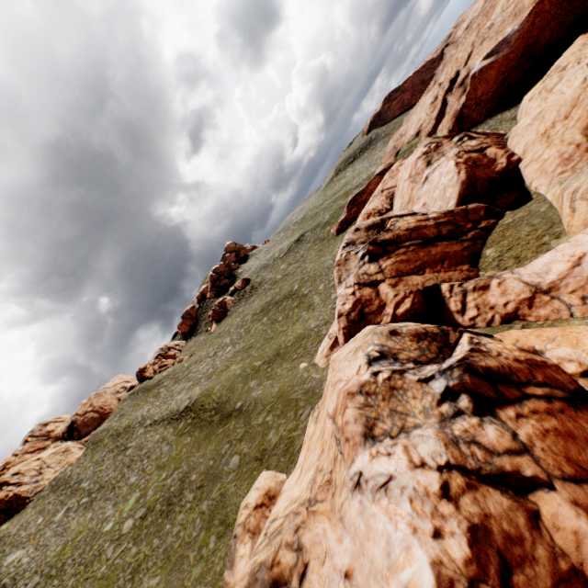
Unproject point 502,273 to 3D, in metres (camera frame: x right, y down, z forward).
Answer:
(13.37, -1.33, 18.89)

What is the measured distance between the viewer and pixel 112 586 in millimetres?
23344

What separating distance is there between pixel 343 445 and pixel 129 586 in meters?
23.1

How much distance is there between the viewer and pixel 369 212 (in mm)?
40750

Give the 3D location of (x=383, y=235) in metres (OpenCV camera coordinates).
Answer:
(7.87, -5.13, 25.84)

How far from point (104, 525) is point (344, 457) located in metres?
31.5

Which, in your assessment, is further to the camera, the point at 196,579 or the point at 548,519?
the point at 196,579

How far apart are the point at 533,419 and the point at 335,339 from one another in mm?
18505

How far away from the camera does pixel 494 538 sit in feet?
26.1

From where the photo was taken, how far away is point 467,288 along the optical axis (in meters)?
19.6

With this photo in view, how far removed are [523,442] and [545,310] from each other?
9.80m

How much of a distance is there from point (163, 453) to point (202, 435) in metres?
6.55

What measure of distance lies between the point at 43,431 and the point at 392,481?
87.6 m

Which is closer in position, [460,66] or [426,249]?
[426,249]

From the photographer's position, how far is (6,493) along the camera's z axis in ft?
146

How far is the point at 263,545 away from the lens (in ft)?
50.4

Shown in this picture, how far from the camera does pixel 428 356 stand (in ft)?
48.6

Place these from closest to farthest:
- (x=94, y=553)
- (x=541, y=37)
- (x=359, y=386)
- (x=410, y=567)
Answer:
1. (x=410, y=567)
2. (x=359, y=386)
3. (x=94, y=553)
4. (x=541, y=37)

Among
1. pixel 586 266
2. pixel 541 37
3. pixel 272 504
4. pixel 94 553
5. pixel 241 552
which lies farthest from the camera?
pixel 541 37

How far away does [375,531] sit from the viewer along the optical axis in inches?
379

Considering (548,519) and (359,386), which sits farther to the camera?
(359,386)

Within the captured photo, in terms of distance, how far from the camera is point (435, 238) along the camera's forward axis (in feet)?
80.1

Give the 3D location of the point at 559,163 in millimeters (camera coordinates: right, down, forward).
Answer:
(19946, -9749, 22047)
